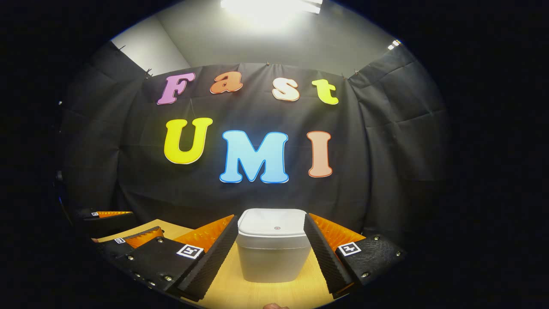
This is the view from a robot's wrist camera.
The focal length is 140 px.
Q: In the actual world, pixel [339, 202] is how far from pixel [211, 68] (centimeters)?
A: 137
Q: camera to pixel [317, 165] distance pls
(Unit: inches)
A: 29
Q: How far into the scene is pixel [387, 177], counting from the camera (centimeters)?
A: 60
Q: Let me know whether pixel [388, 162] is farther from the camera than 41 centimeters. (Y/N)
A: Y.
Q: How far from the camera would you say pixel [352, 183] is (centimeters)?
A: 73
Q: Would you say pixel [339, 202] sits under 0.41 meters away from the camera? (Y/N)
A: N.
